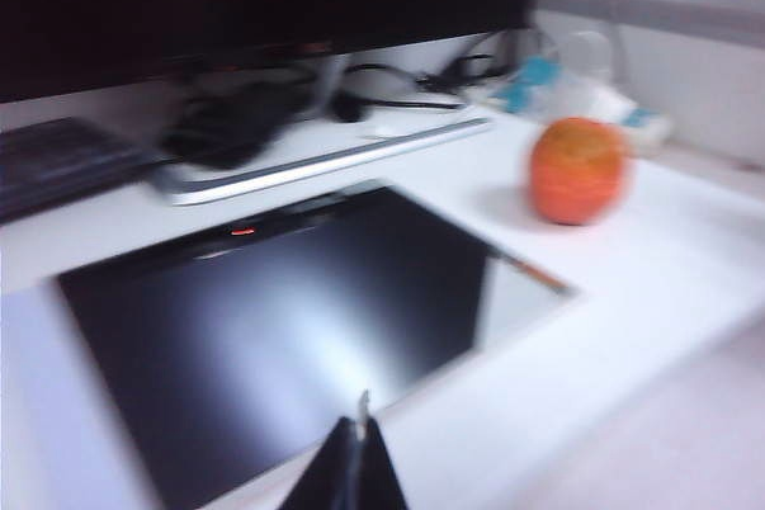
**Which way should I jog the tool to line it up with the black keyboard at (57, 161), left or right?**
left

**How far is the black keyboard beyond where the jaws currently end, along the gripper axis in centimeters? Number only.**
32

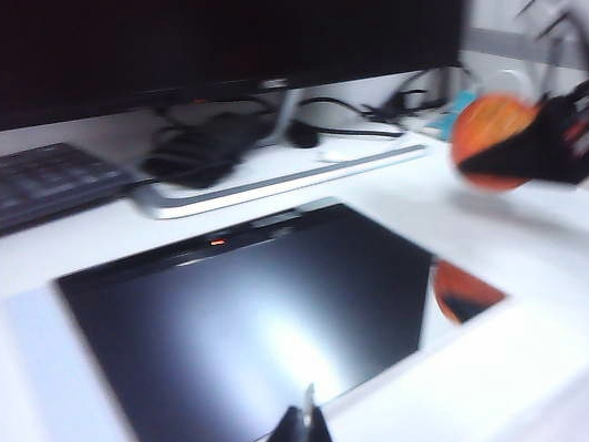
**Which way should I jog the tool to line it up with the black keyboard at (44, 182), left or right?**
left

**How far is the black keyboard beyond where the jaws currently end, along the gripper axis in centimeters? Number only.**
32

